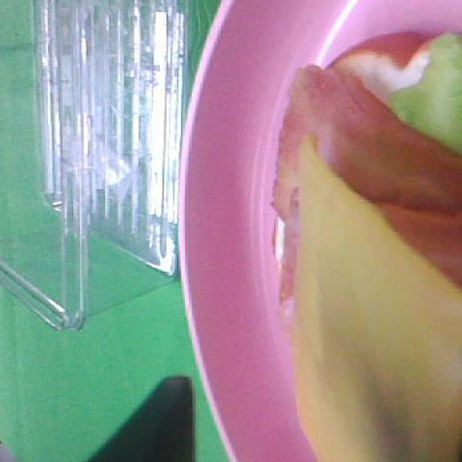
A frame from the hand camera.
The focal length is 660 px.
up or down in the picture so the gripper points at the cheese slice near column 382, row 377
Up
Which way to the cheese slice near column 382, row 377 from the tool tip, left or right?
Right
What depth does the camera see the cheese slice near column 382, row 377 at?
~9.8 centimetres
